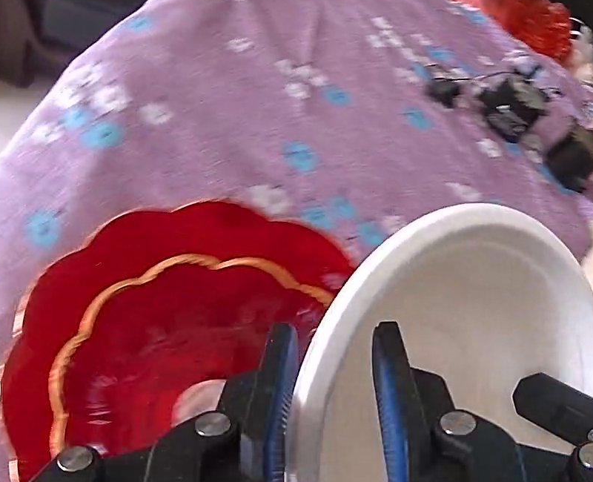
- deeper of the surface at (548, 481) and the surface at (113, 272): surface at (113, 272)
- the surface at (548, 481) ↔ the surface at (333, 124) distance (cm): 33
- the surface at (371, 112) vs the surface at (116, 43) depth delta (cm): 7
